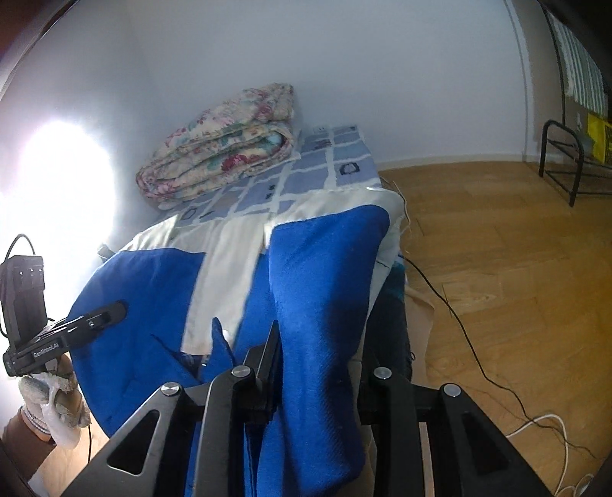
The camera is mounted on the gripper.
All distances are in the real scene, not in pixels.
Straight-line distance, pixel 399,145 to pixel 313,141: 544 mm.
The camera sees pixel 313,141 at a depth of 928 mm.
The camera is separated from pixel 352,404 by 66 mm.
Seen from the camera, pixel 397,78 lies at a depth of 862 mm.
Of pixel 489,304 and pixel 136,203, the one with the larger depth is pixel 136,203.
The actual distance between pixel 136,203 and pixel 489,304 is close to 1368 mm.
